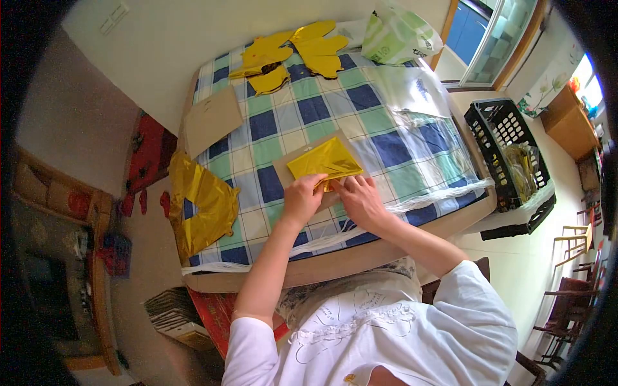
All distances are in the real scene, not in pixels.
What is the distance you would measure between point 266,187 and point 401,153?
1.108 feet

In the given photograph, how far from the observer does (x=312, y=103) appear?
513 millimetres

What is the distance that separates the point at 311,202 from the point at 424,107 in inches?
17.24

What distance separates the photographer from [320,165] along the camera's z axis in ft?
1.497

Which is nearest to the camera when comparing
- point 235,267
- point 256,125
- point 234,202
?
point 235,267

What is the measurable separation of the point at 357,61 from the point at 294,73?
8.43 inches

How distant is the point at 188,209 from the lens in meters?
0.473

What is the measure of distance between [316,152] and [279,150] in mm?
96

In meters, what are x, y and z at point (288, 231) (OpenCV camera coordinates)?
(-0.047, 0.075, 0.360)

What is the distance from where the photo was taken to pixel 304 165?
1.517 feet

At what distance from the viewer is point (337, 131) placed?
482mm

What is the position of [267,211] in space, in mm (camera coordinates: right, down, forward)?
(-108, 46, 448)

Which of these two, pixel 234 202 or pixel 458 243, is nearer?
pixel 234 202

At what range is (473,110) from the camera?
0.445m

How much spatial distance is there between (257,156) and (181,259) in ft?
1.209

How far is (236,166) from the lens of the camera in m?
0.487

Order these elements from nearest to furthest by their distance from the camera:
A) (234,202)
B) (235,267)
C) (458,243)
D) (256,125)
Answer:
(235,267) < (234,202) < (256,125) < (458,243)

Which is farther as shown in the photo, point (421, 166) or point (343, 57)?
point (343, 57)

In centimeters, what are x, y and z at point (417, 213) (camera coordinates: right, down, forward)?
(23.1, 4.9, 40.0)

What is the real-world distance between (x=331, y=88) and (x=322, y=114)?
10.2cm

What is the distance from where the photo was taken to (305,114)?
506 millimetres

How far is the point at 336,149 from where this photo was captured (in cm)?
46.1

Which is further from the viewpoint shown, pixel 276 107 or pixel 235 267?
pixel 276 107
